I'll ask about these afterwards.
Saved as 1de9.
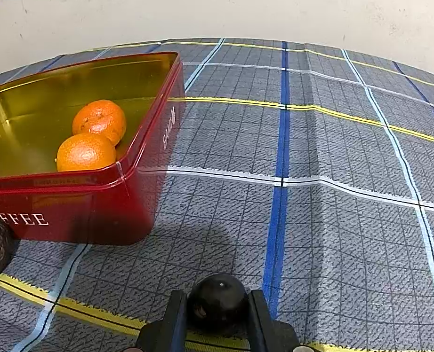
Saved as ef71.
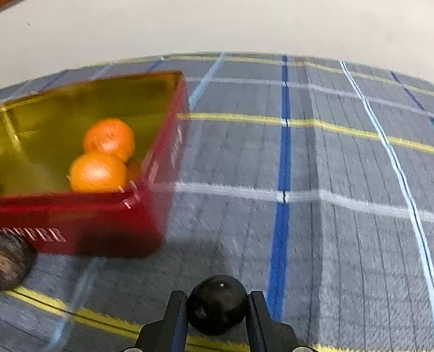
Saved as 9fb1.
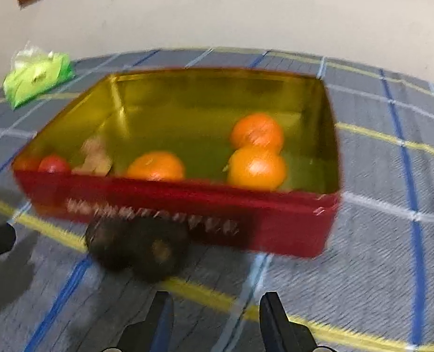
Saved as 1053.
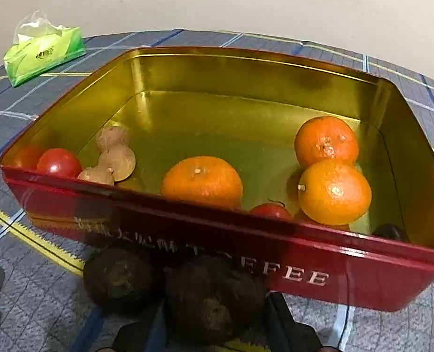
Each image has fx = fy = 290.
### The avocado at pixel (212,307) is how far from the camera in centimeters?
9.5 centimeters or so.

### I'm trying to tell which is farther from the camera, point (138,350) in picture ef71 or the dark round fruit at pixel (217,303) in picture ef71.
The dark round fruit at pixel (217,303) in picture ef71, it's more distant.

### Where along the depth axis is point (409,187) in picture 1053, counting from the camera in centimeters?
Point (409,187) in picture 1053 sits about 15.2 centimeters away.

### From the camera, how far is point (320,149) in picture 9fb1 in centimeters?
Maybe 24.8 centimeters.

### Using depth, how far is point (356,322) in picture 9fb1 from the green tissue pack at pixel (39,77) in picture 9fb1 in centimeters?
~57.2 centimeters

